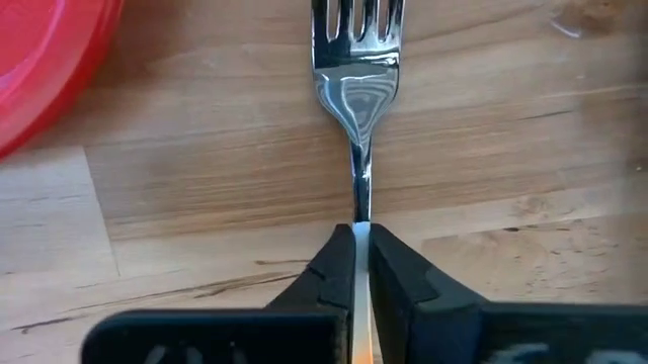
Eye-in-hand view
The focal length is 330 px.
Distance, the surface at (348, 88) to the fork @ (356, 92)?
3 millimeters
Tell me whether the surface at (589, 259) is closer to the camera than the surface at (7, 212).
no
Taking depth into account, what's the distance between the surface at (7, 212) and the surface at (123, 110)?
47 millimeters
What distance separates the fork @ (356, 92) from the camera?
95 millimeters
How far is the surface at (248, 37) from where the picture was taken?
92 millimeters
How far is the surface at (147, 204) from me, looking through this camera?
101 millimeters
